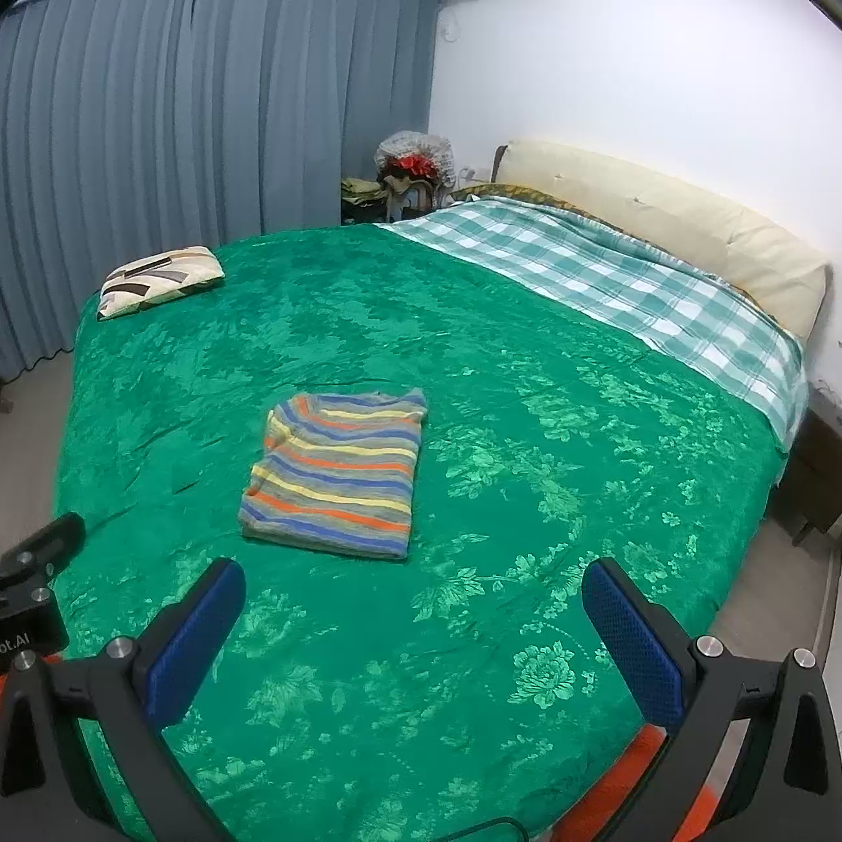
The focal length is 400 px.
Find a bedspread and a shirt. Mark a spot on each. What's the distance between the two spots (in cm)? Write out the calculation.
Bedspread: at (535, 454), depth ≈ 52.1 cm
Shirt: at (338, 473), depth ≈ 47.0 cm
Difference across the image ≈ 25.6 cm
Depth difference = 52.1 - 47.0 = 5.1 cm
Straight-line distance = √(difference across the image² + depth difference²) = √(25.6² + 5.1²) = 26.1 cm
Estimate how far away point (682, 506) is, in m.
0.449
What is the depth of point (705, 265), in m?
1.023
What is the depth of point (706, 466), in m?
0.515
